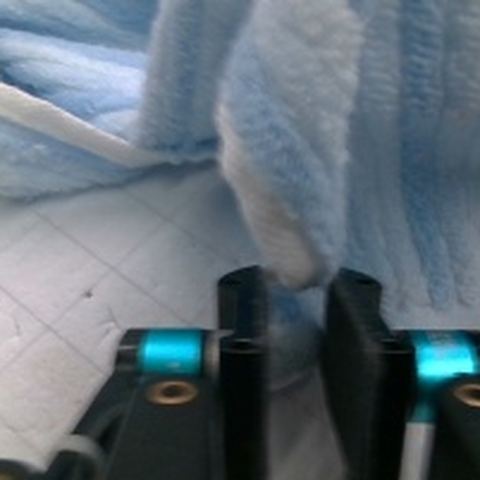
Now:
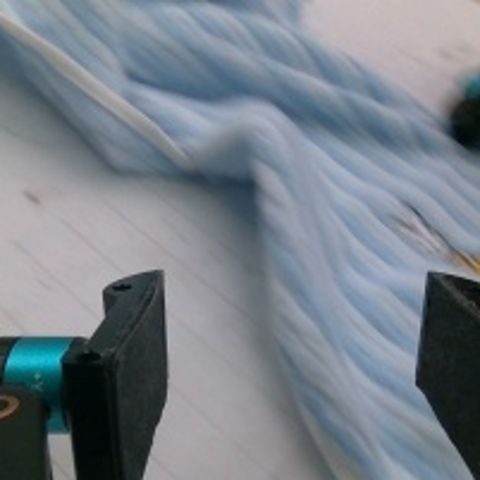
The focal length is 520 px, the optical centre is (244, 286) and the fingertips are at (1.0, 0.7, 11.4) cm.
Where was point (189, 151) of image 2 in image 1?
[124, 130]
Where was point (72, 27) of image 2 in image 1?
out of view
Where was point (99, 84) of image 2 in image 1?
out of view
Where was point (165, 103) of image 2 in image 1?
[79, 61]
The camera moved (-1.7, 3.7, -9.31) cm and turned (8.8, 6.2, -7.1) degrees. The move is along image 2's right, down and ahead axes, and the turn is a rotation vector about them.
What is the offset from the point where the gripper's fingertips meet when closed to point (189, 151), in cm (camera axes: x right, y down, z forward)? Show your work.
In image 1: (124, 130)
Lens distortion: small
Corrected for the turn = (124, 130) rotated by (-8.8, -6.2, 7.1) degrees = (84, 194)
Disparity in x = 84 - 189 = -105 px
Pixels from centre = 84 - 244 = -160 px
Depth = (focal length · move right - pixels from centre · move ahead) / disparity = (520 · (-1.7) - (-160) · (-9.31)) / (-105) = (-884 - 1489.6) / (-105) = -2373.6 / (-105) = 22.6 cm
Right of the camera = (x - centre x) · depth / focal length = (189 - 244) · 22.6 / 520 = -2.4 cm
Down from the camera = (y - centre y) · depth / focal length = (151 - 286) · 22.6 / 520 = -5.9 cm
From the fingertips = (right, down, depth) - fingertips = (-2.4, -5.9, 22.6) - (1.0, 0.7, 11.4) = (-3.4, -6.6, 11.2) cm
If I closed now, would that point be between the fingertips? no
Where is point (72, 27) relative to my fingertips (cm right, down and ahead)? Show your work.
In image 1: out of view, so can't triangulate
Depth ≈ 22.5 cm
Right of the camera = (x - centre x) · depth / focal length = (72 - 244) · 22.5 / 520 = -7.4 cm
Down from the camera = (y - centre y) · depth / focal length = (27 - 286) · 22.5 / 520 = -11.2 cm
From the fingertips = (right, down, depth) - fingertips = (-7.4, -11.2, 22.5) - (1.0, 0.7, 11.4) = (-8.4, -11.9, 11.1) cm
If I closed now, would that point be between the fingertips? no
